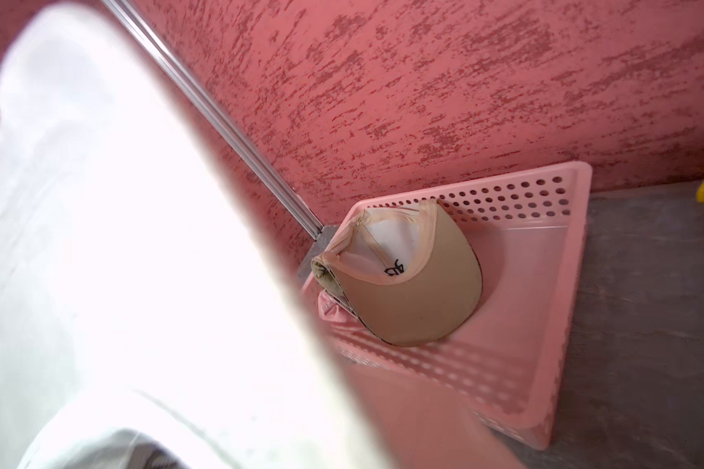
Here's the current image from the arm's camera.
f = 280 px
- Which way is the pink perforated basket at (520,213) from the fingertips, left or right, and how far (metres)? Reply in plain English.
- Measured sideways from the fingers, the position of the pink perforated basket at (520,213) is 0.254 metres to the right.
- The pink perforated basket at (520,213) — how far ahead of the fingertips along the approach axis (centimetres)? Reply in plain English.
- The axial distance from the jaws to the pink perforated basket at (520,213) is 27.1 centimetres.
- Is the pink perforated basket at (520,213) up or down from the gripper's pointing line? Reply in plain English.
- In the gripper's own frame, the vertical direction toward the pink perforated basket at (520,213) is down.
